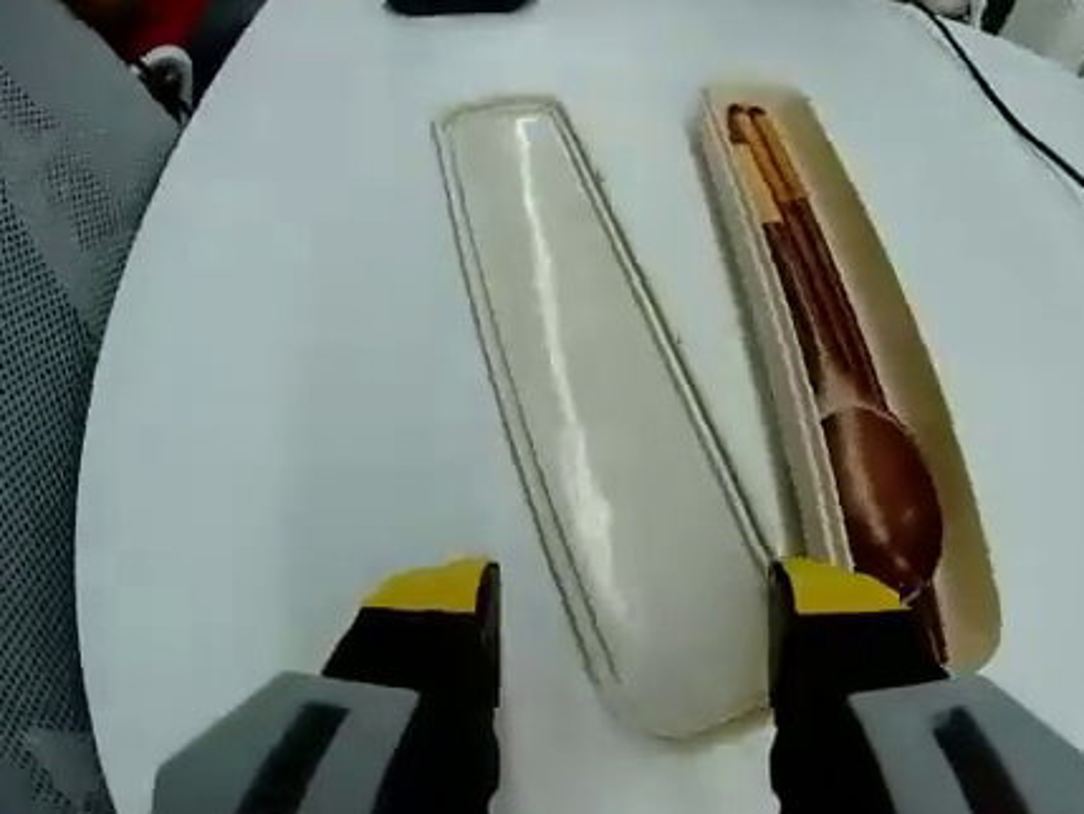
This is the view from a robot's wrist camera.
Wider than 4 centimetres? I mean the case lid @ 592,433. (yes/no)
yes
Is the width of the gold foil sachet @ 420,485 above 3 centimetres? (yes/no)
not found
